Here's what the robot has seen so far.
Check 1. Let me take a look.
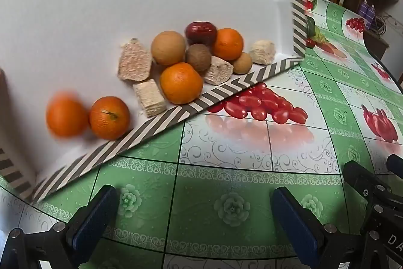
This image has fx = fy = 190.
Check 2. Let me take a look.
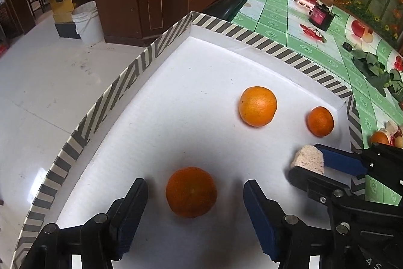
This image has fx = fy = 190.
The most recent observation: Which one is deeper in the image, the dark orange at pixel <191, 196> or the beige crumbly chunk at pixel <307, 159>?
I think the beige crumbly chunk.

